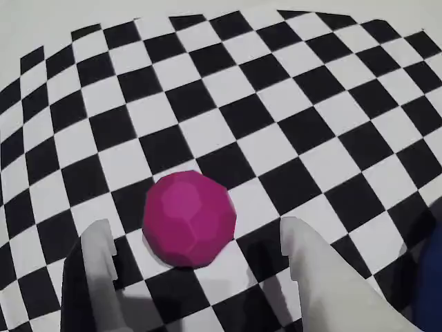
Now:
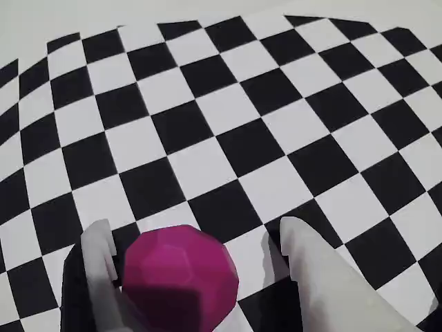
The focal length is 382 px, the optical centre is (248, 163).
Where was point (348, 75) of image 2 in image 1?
[329, 59]
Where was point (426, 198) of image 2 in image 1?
[394, 159]
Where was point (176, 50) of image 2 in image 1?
[185, 39]
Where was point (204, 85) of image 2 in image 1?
[209, 67]
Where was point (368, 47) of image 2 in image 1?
[348, 36]
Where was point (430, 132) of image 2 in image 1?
[400, 105]
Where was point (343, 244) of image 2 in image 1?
[322, 193]
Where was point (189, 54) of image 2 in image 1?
[196, 42]
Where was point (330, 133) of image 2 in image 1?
[313, 105]
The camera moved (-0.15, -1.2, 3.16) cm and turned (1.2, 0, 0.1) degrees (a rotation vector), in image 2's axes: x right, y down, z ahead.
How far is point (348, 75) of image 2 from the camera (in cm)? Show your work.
In image 1: (329, 59)
Lens distortion: too large to triangulate
Depth ~ 15.9 cm
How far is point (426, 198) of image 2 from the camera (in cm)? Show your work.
In image 1: (394, 159)
Lens distortion: too large to triangulate
Depth ~ 12.9 cm
